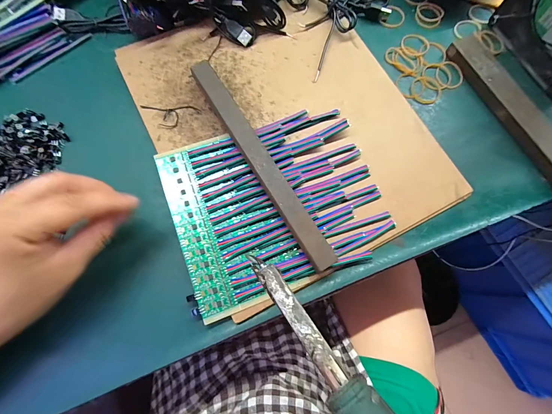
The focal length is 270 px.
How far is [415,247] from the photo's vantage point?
0.255 metres

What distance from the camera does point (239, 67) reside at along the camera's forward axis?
0.994ft

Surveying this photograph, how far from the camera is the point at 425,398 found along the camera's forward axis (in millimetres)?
344

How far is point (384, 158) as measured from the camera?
27.5 cm

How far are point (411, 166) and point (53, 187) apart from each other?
11.80 inches

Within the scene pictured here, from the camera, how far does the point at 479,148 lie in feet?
0.942

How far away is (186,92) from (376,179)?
0.720ft

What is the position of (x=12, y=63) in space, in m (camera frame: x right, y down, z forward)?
(-0.290, -0.159, 0.301)

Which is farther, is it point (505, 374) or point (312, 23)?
point (505, 374)

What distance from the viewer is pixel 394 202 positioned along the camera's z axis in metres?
0.264

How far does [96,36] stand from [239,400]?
0.481m

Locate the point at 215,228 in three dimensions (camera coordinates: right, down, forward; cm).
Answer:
(-5.7, 2.0, 25.3)

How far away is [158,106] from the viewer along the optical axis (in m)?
0.288

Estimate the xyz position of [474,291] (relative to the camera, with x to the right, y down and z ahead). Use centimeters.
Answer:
(62.9, 26.8, 86.3)

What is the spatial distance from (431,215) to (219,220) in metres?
0.203

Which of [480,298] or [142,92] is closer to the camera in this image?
[142,92]

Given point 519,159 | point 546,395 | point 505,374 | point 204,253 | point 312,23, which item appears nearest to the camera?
point 204,253

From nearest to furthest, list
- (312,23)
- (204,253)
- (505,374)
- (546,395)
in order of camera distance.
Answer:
(204,253), (312,23), (546,395), (505,374)

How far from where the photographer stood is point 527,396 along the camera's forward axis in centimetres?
92.9

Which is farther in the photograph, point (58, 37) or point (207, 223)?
point (58, 37)

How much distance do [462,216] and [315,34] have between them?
25.3 centimetres

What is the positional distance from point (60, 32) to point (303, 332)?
404 mm

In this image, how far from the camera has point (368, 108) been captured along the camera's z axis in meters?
0.290
